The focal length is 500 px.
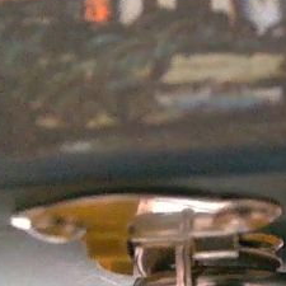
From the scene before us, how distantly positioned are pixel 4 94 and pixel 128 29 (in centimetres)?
1.7

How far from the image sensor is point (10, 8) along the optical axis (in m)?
0.06

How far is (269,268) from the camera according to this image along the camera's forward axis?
0.07 m

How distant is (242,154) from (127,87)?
15 millimetres

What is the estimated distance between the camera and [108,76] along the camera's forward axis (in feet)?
0.20

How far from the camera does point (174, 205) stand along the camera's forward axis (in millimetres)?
62

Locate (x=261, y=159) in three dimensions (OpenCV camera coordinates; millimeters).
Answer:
(13, 2, 54)

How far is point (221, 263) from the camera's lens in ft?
0.24

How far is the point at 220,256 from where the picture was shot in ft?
0.23

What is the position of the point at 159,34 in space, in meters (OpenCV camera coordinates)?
(0.002, -0.013, 0.059)

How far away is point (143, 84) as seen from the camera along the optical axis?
0.06 meters

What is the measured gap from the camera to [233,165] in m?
0.06

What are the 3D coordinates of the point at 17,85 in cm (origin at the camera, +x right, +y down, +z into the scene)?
(-1.5, -0.7, 6.2)

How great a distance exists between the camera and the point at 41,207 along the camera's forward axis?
0.215ft
